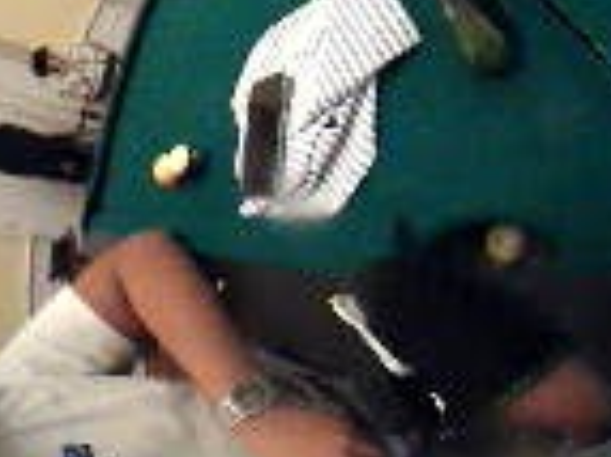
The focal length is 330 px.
**Question:** Which one is farther, camera-wise: the spot at pixel [254, 143] or the spot at pixel [207, 6]?
**Answer:** spot at pixel [207, 6]

**Question:** Could you work out the distance between the spot at pixel [455, 87] and the spot at pixel [198, 313]? Report lengths in cm. No need to be exact.
**Answer:** 37

**Question:** Estimate the distance from the camera to the spot at pixel [463, 151]. Report lengths in cm. No need to be exact.
**Answer:** 25

**Question:** How far apart, point to point, are the spot at pixel [373, 160] and the spot at pixel [254, 143]? Report lengths in cm. No need to be exact.
**Answer:** 17

**Question:** At what distance from the camera does the spot at pixel [373, 160] appear? Report lengths in cm. No need to be exact.
**Answer:** 32

**Question:** How far away from the viewer does the spot at pixel [352, 23] sit? Report lengths in cm. No need to be exact.
**Answer:** 30

**Question:** Measure how far the spot at pixel [207, 6] and the spot at pixel [352, 23] are from each other. Report lengths in cm. No need to be exact.
**Answer:** 56

**Question:** The spot at pixel [198, 313] closer than 71 cm to the lens? Yes or no?
**Answer:** yes

